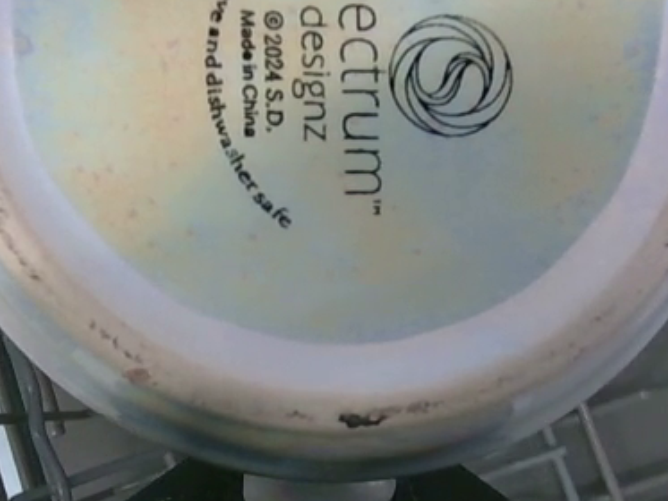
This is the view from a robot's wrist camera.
1. the depth at point (171,355)? Use millimeters. Format: JSON
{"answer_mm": 60}
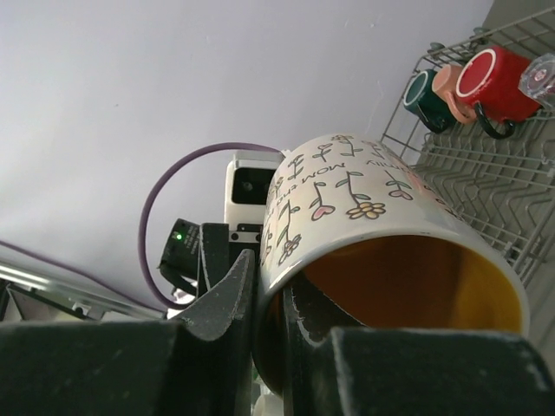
2. the depth at point (406,100)? Use millimeters. Format: JSON
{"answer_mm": 661}
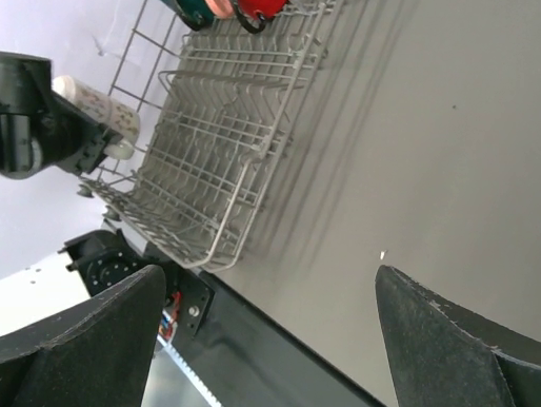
3. the depth at point (505,152)? Use millimeters. Format: JSON
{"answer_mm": 333}
